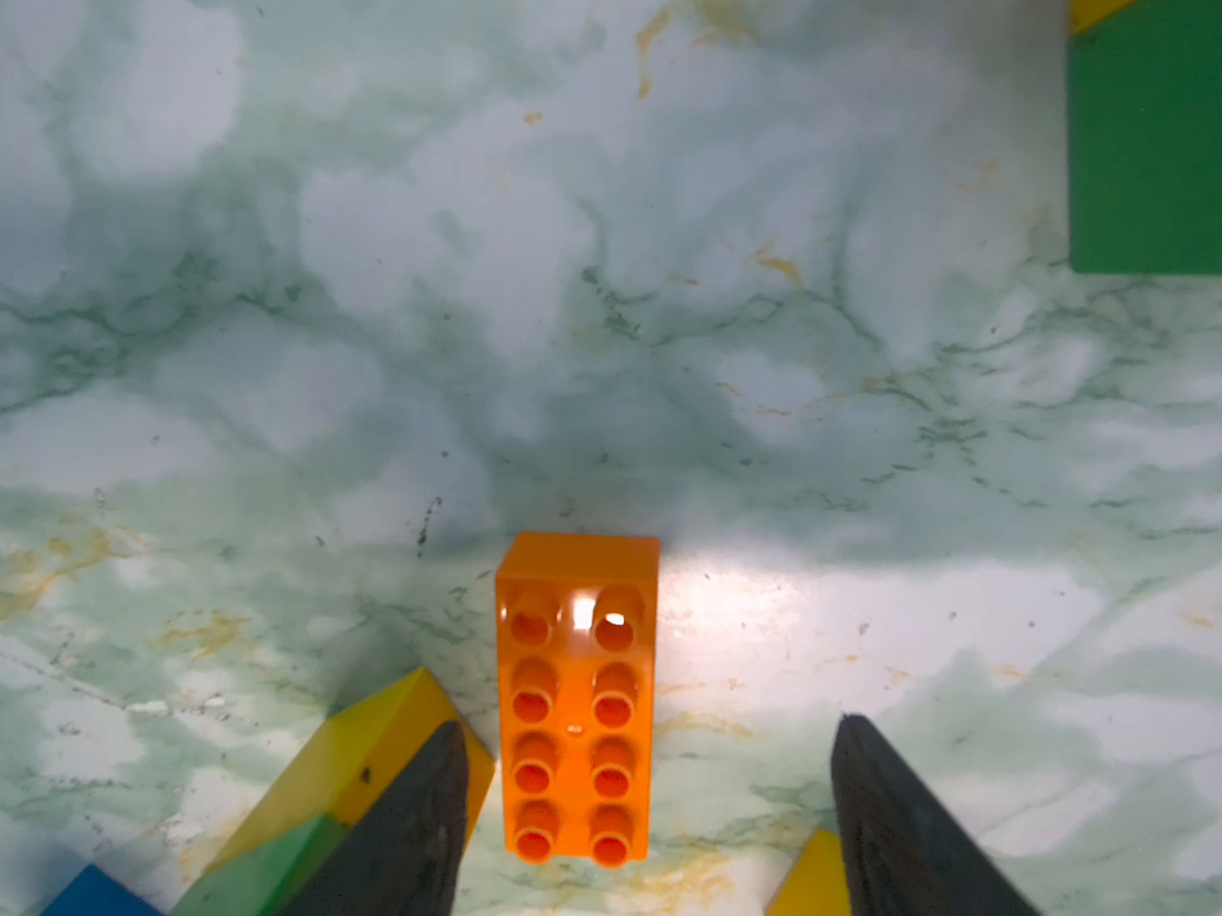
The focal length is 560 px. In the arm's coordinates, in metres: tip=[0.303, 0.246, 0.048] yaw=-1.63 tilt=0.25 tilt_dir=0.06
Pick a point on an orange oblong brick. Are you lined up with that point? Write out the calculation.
Orange oblong brick: pixel (579, 584)
Spot straight below the gripper: (640, 697)
Error right in the image ≈ -0.011 m
Error up in the image ≈ 0.021 m
Image right, in the arm's axes = (cos(yaw), sin(yaw)) = (cos(-1.63), sin(-1.63)) = (-0.059, -0.998)
Image up, in the arm's axes = (-sin(yaw), cos(yaw)) = (0.998, -0.059)
Move = error right · image right + error up · image up = -0.011 · (-0.059, -0.998) + 0.021 · (0.998, -0.059) = (0.022, 0.010) m
Goal = tip + move = (0.303, 0.246) + (0.022, 0.010) = (0.325, 0.256) m
Length of the move = √(0.022² + 0.010²) = 0.024 m
Lined up (within 0.02 m)? 0.024 ≥ 0.02, so no
